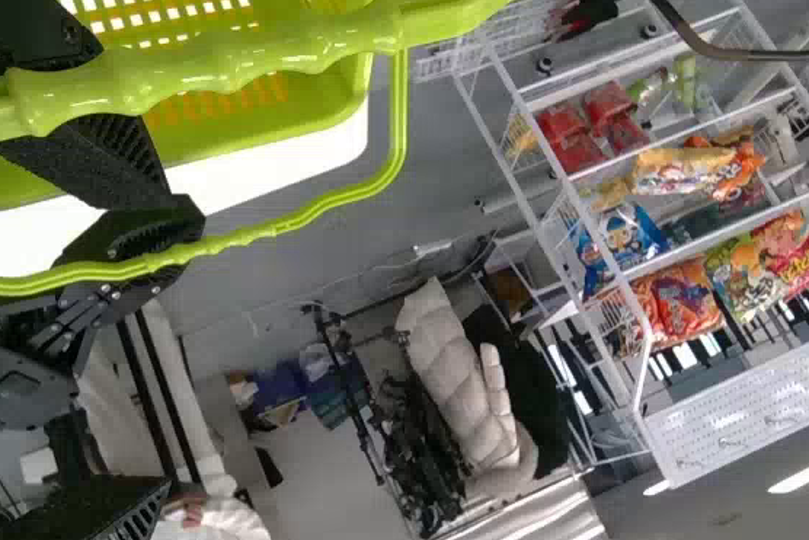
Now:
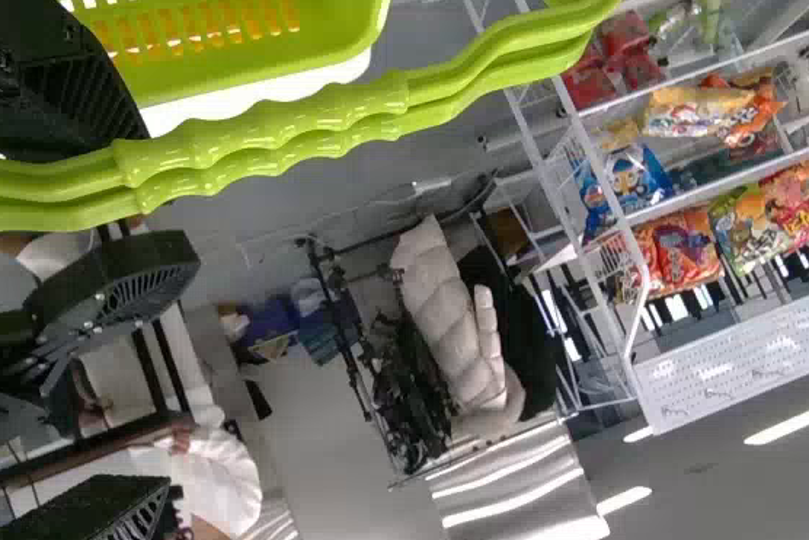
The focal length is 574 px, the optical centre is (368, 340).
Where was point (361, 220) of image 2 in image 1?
[365, 285]
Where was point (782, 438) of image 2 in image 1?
[805, 486]
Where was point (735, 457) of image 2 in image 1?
[759, 507]
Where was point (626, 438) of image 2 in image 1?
[645, 492]
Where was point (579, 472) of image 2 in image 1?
[600, 529]
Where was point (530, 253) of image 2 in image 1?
[533, 310]
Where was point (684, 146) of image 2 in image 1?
[674, 202]
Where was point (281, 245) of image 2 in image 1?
[287, 312]
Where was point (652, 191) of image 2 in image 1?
[647, 246]
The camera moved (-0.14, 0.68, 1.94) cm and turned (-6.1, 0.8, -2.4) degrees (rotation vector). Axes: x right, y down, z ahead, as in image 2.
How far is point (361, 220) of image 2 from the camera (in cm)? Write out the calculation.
Match in image 1: (365, 285)
Lens distortion: small
With the camera's turn undone = (365, 285) rotated by (6.1, -0.8, 2.4) degrees = (361, 222)
Parallax in y = 222 - 220 = 2 px, too small to triangulate
Depth ≈ 342.1 cm
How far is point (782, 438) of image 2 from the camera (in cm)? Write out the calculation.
Match in image 1: (805, 486)
Lens distortion: small
With the camera's turn undone = (805, 486) rotated by (6.1, -0.8, 2.4) degrees = (778, 439)
Parallax in x = 778 - 782 = -4 px, too small to triangulate
Depth ≈ 527.1 cm
